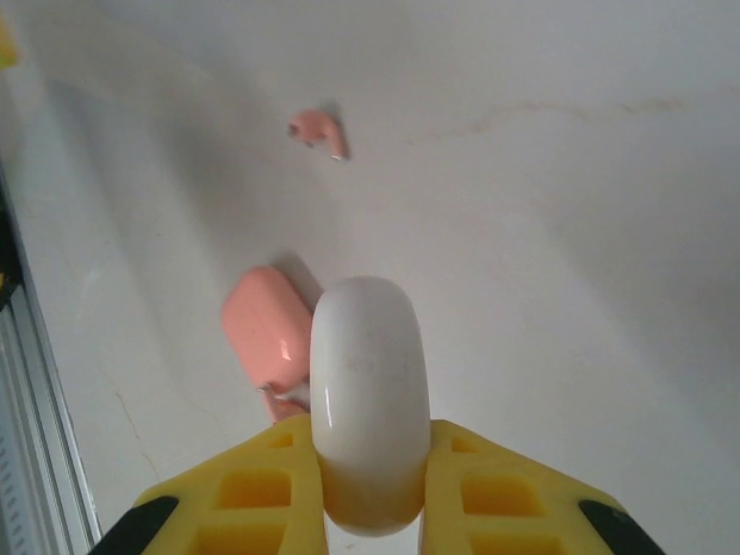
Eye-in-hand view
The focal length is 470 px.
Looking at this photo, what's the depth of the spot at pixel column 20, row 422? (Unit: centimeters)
38.6
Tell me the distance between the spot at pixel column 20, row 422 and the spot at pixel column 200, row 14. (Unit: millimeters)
354
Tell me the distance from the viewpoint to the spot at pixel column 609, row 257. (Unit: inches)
6.3
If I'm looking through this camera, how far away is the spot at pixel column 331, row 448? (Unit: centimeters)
7.3
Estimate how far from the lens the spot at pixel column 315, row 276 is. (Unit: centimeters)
22.8
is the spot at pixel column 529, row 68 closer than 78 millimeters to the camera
No
